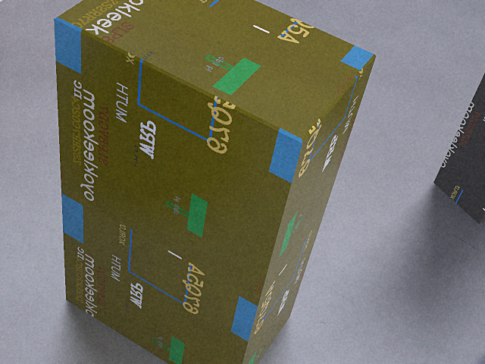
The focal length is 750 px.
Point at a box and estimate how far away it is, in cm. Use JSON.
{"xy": [197, 166], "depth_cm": 26.0}
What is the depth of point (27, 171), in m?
0.426
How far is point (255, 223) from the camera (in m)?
0.262
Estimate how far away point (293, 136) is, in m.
0.229
